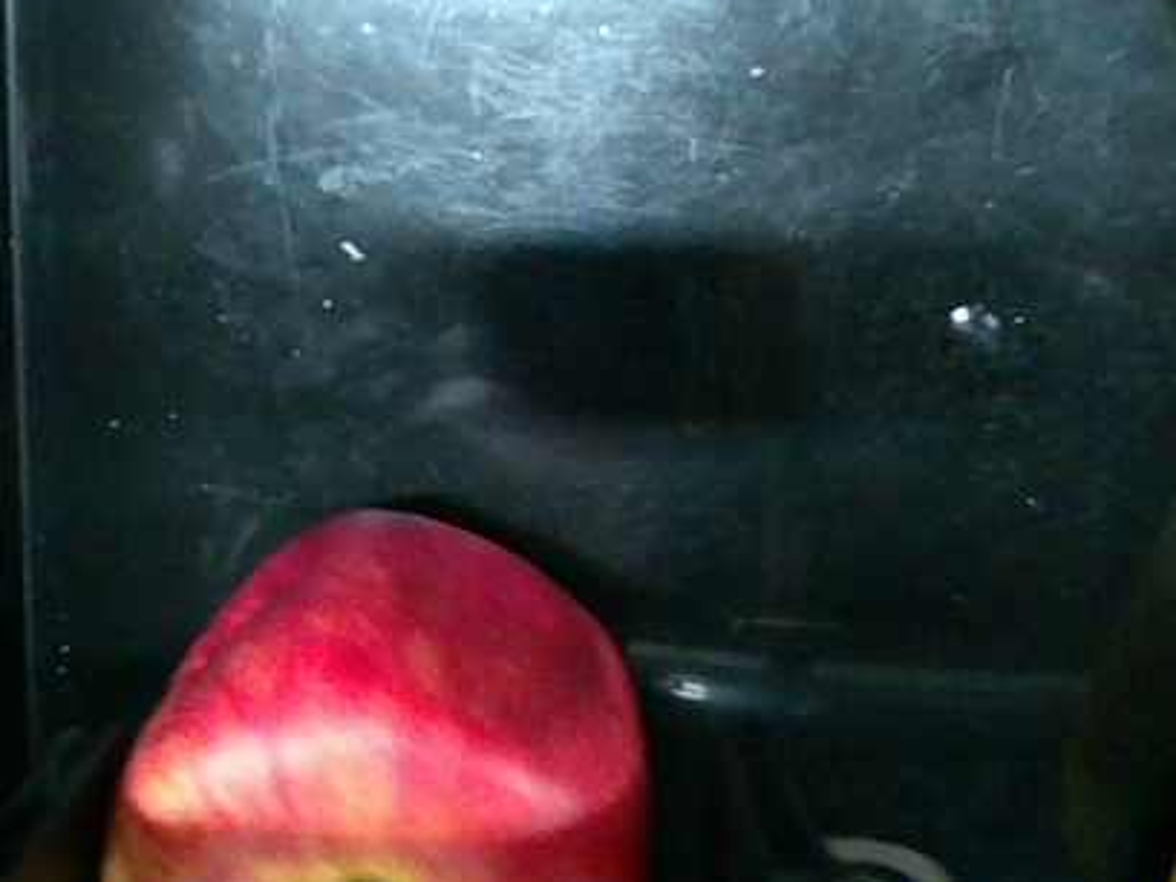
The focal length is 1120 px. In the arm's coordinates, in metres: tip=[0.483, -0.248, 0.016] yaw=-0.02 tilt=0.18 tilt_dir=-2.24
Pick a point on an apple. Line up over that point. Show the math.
Apple: at (384, 796)
Spot straight below the gripper: (422, 757)
Offset right in the picture ≈ 0.005 m (measured parallel to the ground, though from here the point appears left of the landing spot)
Offset up in the picture ≈ 0.024 m (measured parallel to the ground, though from here the point appears below the landing spot)
Picture right, in the arm's axes = (cos(yaw), sin(yaw)) = (cos(-0.02), sin(-0.02)) = (1.000, -0.020)
Picture up, in the arm's axes = (-sin(yaw), cos(yaw)) = (0.020, 1.000)
Move = offset right × picture right + offset up × picture up = 0.005 × (1.000, -0.020) + 0.024 × (0.020, 1.000) = (0.005, 0.024) m
Goal = tip + move = (0.483, -0.248) + (0.005, 0.024) = (0.488, -0.224) m
Length of the move = √(0.005² + 0.024²) = 0.025 m
Lined up to begin with (within 0.02 m)? 0.025 ≥ 0.02, so no
